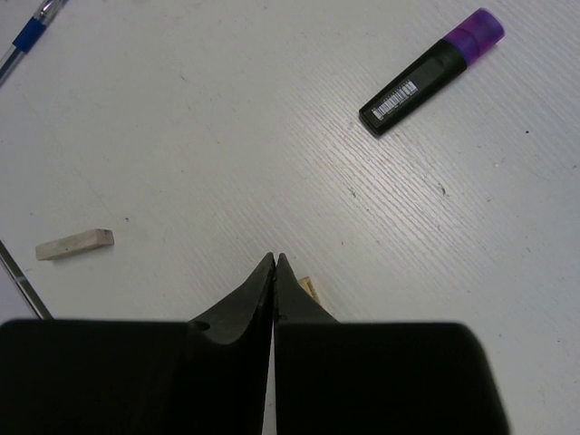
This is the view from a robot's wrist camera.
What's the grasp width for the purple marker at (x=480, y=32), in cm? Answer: About 2.5 centimeters, judging by the image.
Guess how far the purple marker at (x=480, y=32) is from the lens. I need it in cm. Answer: It's 23.3 centimeters away.
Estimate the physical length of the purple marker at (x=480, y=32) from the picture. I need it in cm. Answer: close to 10.7 centimeters
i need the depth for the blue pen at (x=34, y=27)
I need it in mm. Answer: Around 299 millimeters.
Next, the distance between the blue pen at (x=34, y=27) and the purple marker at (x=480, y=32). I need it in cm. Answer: The distance is about 35.2 centimeters.
